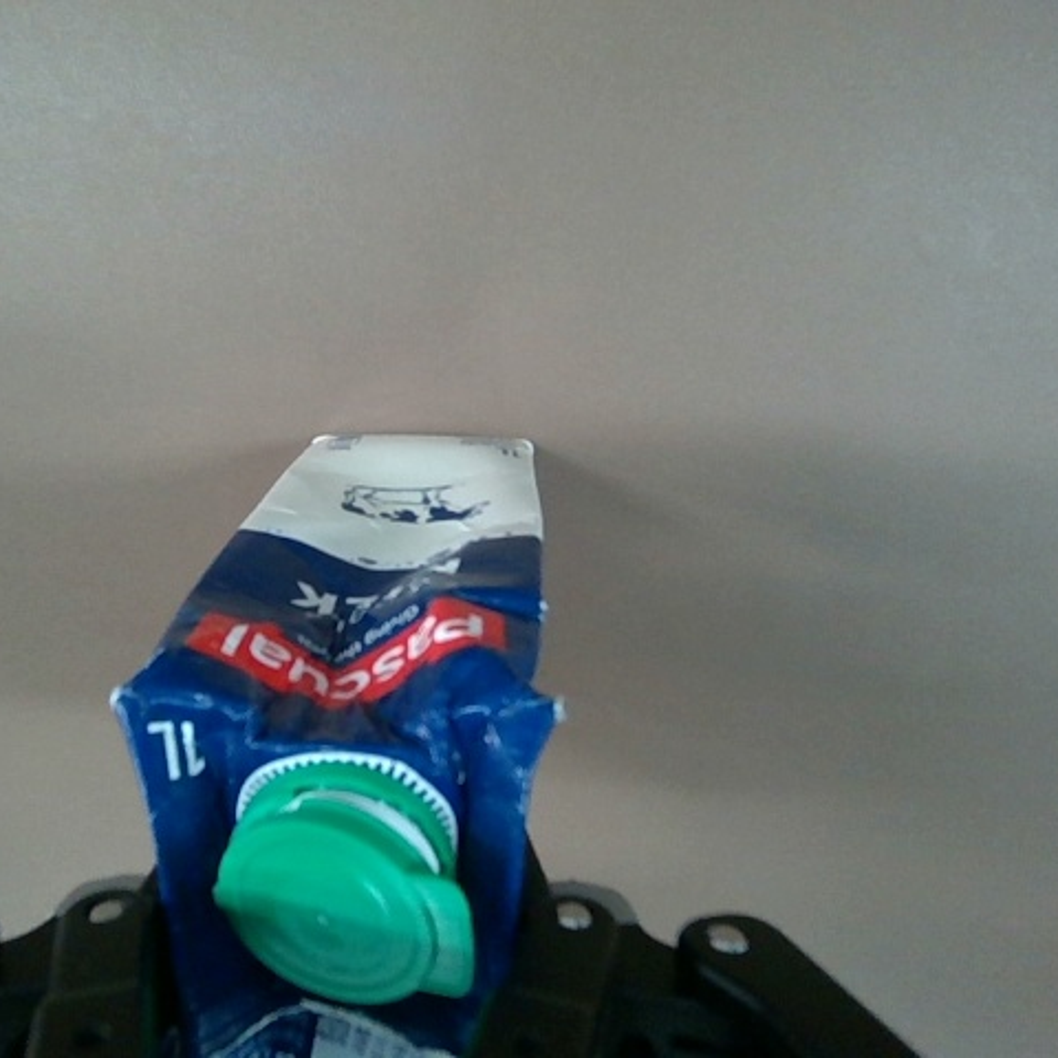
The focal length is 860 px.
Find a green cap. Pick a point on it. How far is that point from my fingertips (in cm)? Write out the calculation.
Where the fingertips would meet: at (366, 843), depth ≈ 16.4 cm
Green cap: at (336, 887), depth ≈ 10.4 cm
Ahead = object depth − fingertip depth = 10.4 − 16.4 = -6.0 cm
Right of the fingertips ≈ 0.0 cm
Down from the fingertips ≈ -1.6 cm
Distance = √(ahead² + right² + down²) = √((-6.0)² + 0.0² + (-1.6)²) = 6.2 cm
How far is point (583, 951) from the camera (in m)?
0.109
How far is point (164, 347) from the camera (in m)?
0.287
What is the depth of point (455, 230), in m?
0.271
